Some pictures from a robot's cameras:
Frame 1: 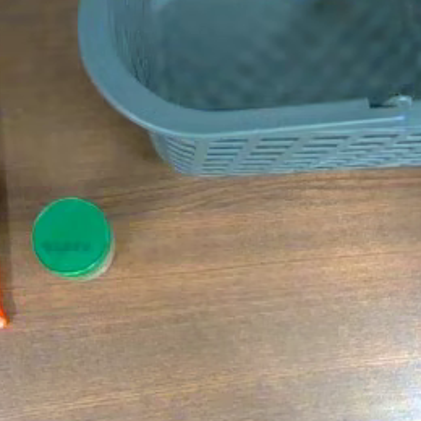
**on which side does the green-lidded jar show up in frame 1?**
left

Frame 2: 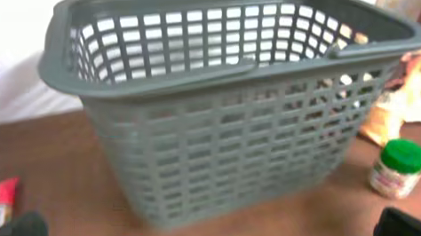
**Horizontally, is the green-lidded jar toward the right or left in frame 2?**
right

